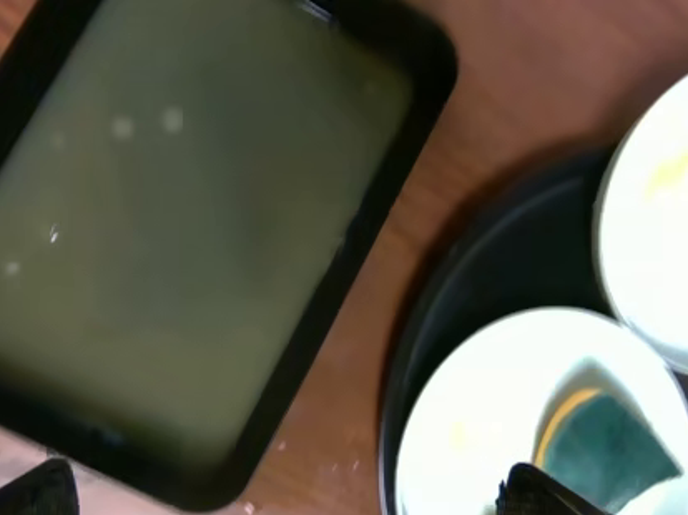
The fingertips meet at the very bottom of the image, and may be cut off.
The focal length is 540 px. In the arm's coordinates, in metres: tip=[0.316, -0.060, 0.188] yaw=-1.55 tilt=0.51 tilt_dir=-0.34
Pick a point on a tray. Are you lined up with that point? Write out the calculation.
Tray: pixel (516, 266)
Going straight down, the gripper lands at: (216, 371)
Offset right in the picture ≈ 0.172 m
Offset up in the picture ≈ 0.060 m
Picture right, in the arm's axes = (cos(yaw), sin(yaw)) = (cos(-1.55), sin(-1.55)) = (0.021, -1.000)
Picture up, in the arm's axes = (-sin(yaw), cos(yaw)) = (1.000, 0.021)
Move = offset right * picture right + offset up * picture up = 0.172 * (0.021, -1.000) + 0.060 * (1.000, 0.021) = (0.064, -0.171) m
New position = tip + move = (0.316, -0.060) + (0.064, -0.171) = (0.380, -0.231) m
Distance to move = sqrt(0.064^2 + (-0.171)^2) = 0.183 m
Lined up (within 0.02 m)? 0.183 >= 0.02, so no
